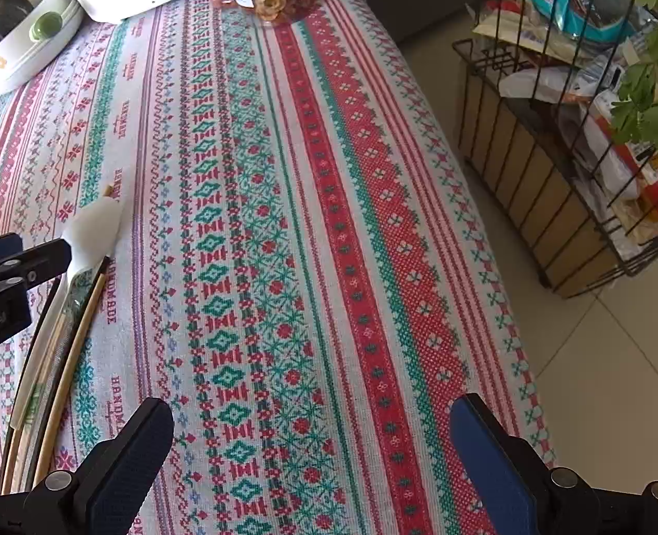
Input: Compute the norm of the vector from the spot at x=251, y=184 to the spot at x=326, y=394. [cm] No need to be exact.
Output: Roughly 12 cm.
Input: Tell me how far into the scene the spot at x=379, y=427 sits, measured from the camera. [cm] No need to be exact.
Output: Roughly 15 cm.
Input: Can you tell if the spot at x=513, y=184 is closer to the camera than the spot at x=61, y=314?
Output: Nope.
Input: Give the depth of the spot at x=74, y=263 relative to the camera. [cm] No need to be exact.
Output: Roughly 19 cm.
